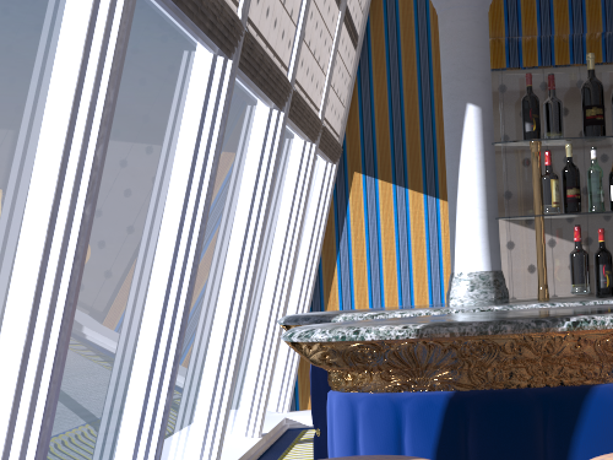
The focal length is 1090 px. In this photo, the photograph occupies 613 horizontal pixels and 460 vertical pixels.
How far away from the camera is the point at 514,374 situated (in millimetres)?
2503

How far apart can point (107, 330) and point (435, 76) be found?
15874 millimetres

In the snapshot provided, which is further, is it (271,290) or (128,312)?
(128,312)

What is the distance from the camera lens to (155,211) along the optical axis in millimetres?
24339

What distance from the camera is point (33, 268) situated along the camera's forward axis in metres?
3.27

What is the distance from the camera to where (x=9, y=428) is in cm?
327

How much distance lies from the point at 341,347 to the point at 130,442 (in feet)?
7.91

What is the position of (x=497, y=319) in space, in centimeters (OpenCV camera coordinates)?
(45, 21, 251)

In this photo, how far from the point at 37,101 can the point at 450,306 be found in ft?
68.7

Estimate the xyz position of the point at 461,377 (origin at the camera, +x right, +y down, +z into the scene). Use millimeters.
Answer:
(364, 346, 2528)

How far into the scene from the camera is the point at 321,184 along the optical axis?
30.1ft

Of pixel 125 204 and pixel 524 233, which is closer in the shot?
pixel 524 233

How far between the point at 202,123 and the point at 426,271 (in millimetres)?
4671

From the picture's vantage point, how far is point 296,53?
6287 mm

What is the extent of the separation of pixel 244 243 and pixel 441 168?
10.9ft

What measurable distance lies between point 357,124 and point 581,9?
2.10 meters

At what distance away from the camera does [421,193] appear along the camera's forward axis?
30.1 ft

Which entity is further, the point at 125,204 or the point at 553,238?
the point at 125,204

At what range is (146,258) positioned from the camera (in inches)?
952

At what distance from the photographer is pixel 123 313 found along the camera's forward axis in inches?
941

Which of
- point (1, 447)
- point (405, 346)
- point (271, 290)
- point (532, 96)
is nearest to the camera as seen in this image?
point (405, 346)

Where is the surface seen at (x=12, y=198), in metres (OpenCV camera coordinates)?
(-5.95, -0.63, 23.06)

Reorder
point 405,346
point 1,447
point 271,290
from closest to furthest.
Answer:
point 405,346 < point 1,447 < point 271,290
